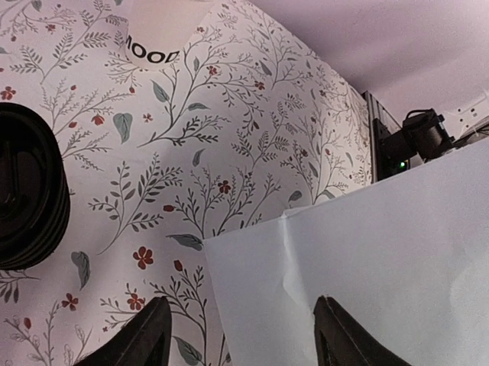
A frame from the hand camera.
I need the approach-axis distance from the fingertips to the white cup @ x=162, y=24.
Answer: Looking down the gripper's axis, the fingertips are behind the white cup @ x=162, y=24 by 185 millimeters.
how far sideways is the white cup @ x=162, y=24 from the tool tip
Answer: Compared with the fingertips, the white cup @ x=162, y=24 sits off to the side by 75 millimeters to the left.
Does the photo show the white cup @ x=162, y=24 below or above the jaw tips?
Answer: The white cup @ x=162, y=24 appears above the jaw tips in the photo.
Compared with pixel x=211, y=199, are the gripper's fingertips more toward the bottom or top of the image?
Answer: The gripper's fingertips are nearer the bottom of the image than pixel x=211, y=199.
